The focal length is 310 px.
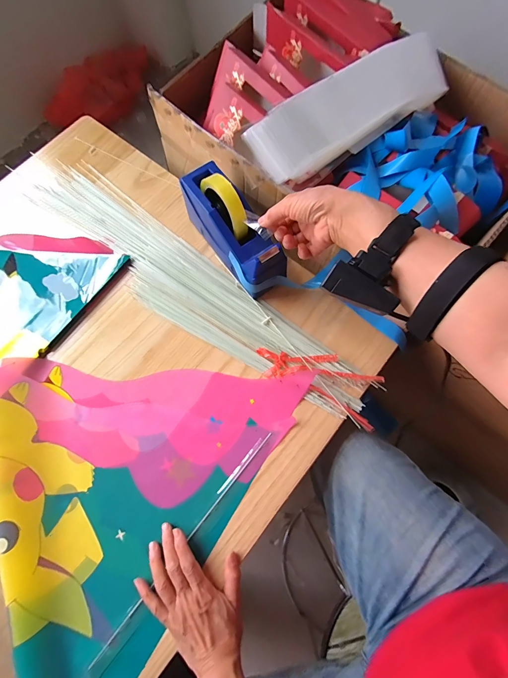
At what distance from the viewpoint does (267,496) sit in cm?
44.1

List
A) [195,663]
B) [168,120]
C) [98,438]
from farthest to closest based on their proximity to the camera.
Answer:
[168,120] > [98,438] > [195,663]

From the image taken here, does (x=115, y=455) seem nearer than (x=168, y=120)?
Yes

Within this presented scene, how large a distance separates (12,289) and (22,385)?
0.575 feet

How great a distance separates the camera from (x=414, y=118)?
0.53m

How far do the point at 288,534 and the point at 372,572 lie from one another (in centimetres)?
52.7

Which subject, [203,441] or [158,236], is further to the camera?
[158,236]

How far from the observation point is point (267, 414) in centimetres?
46.5

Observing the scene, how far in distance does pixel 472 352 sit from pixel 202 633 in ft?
1.41

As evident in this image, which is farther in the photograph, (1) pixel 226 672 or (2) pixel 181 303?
(2) pixel 181 303

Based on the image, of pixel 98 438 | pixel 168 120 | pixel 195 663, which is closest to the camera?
pixel 195 663

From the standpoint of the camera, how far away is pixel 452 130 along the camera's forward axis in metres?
0.52

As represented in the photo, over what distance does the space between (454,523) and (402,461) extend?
9.5cm

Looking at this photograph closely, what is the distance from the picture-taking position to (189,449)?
1.506 feet

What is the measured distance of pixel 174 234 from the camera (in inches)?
21.95

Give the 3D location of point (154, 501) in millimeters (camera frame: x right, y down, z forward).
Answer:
(-141, 229, 441)

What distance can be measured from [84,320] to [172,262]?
0.18 meters

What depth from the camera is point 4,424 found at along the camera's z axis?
1.477 feet

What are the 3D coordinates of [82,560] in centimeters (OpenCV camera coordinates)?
(-23.3, 30.0, 42.3)

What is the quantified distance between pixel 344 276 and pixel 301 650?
37.76 inches

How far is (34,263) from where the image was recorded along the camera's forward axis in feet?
1.76

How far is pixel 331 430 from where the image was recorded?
46.4 cm

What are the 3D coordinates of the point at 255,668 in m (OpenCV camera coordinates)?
(0.003, 0.793, 0.750)
